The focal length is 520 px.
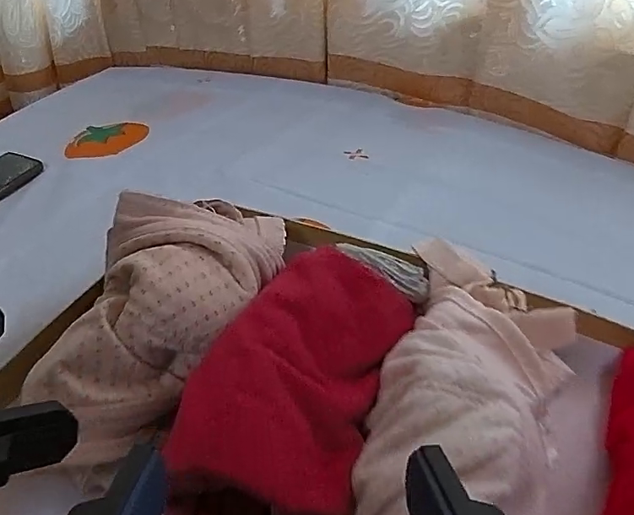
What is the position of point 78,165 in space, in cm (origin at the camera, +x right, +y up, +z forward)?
(-19.6, 8.2, 39.6)

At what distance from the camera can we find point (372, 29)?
466 millimetres

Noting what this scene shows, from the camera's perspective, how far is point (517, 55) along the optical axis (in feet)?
1.367

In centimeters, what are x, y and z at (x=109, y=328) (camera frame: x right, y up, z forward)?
(-7.3, -2.4, 17.0)

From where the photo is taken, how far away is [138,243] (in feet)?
0.653

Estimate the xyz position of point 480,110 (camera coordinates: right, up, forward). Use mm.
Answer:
(157, 144, 469)

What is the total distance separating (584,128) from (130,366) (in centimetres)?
43.6

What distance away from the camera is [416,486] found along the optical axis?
0.102 m

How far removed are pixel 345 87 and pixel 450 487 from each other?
1.597 feet

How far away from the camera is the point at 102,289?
23.3 centimetres

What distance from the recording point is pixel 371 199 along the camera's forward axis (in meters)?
0.343

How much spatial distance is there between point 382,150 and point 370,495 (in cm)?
31.6

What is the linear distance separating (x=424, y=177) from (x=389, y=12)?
7.39 inches

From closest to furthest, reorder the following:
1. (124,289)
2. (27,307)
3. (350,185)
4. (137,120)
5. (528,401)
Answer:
1. (528,401)
2. (124,289)
3. (27,307)
4. (350,185)
5. (137,120)

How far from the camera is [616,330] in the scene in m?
0.217

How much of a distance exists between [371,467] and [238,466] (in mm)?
37

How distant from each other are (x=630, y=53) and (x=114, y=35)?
0.595 meters

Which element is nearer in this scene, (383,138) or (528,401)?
(528,401)

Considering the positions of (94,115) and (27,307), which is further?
(94,115)

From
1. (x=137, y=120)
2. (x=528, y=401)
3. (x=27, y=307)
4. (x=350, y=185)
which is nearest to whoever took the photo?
(x=528, y=401)

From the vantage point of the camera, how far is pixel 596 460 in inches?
7.27

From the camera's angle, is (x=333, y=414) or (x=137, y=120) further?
(x=137, y=120)

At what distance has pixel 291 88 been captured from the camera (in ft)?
1.719
